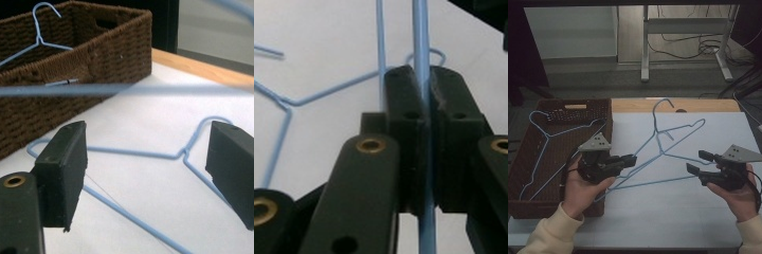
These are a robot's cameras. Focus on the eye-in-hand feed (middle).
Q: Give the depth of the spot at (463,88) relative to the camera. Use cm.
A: About 10.3 cm.
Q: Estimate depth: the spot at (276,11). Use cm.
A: About 43.9 cm.
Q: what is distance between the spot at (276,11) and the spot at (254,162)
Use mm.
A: About 226 mm.
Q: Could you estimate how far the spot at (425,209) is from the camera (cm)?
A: About 9.4 cm.
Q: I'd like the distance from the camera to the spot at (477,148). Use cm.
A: About 7.9 cm.
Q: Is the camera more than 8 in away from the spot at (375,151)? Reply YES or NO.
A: NO.
